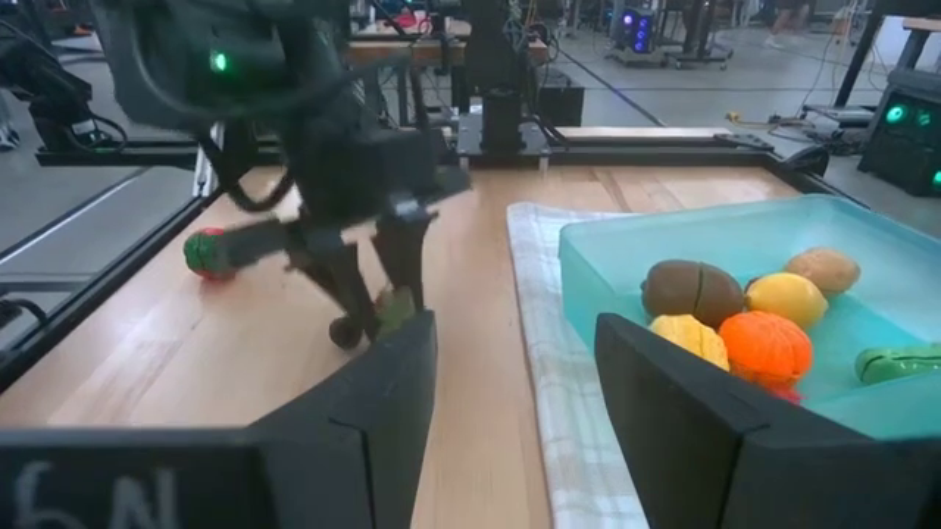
Q1. If grasping right here misses the lemon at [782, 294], was the gripper too far to the right or left in the camera view?
A1. left

Q2. Would shifting the gripper to the right, as the camera sees it, shrink its sideways misalignment with the potato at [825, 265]?
A2. yes

Q3. If the potato were dragged vertically to the bottom of the photo, would the bottom-right quarter contain it?
A3. yes

Q4. If you faced the camera, which of your ears, left or right, would be farther from the lemon?
A4. right

